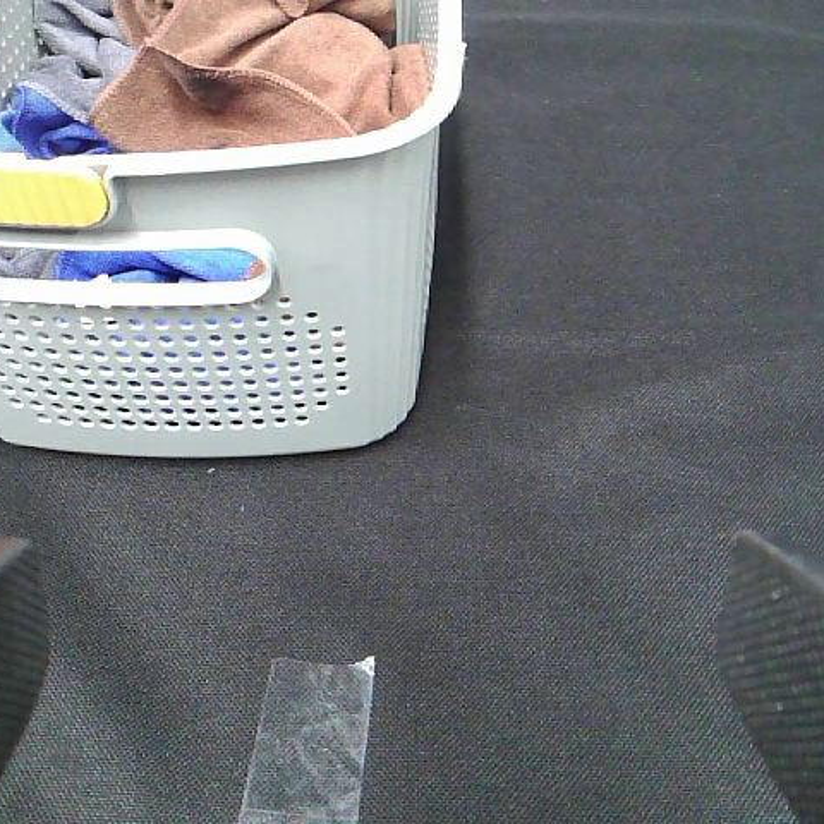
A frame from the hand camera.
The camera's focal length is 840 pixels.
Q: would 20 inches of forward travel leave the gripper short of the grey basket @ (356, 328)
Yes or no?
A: No
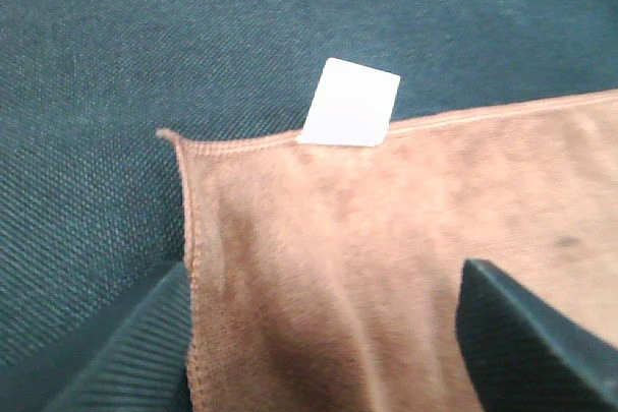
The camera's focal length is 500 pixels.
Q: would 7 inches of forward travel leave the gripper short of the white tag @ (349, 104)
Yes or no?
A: No
